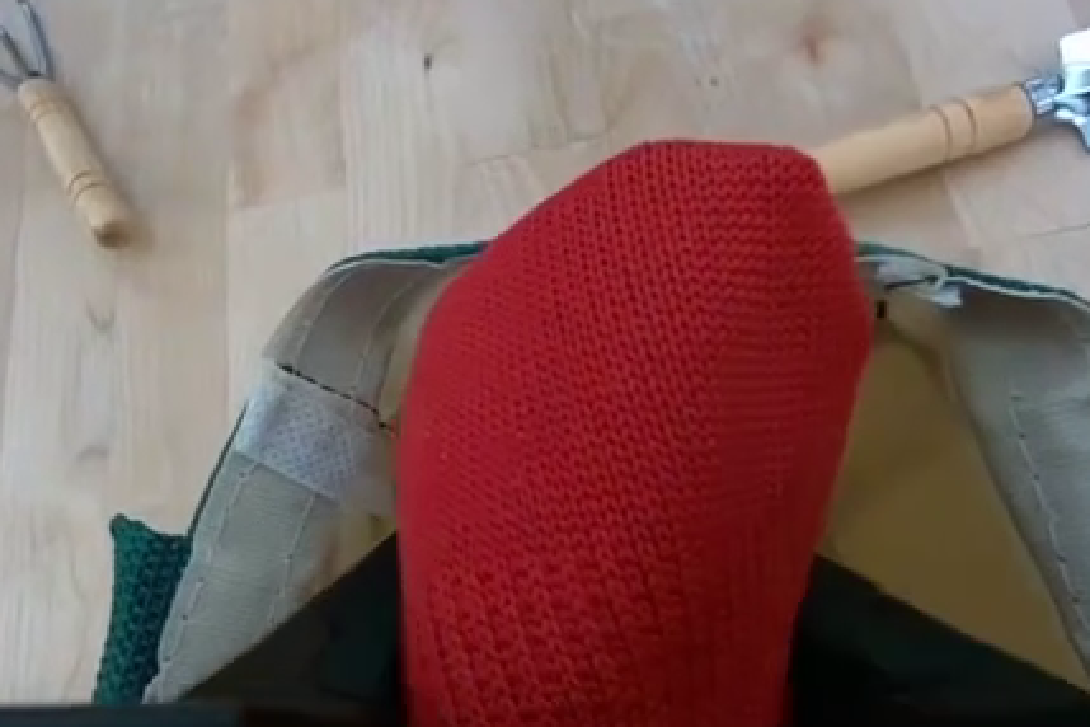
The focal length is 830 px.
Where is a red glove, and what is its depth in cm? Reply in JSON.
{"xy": [618, 448], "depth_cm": 6.6}
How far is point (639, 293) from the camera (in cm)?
7.0
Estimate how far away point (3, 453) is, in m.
0.300
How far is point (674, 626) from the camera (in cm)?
6.4
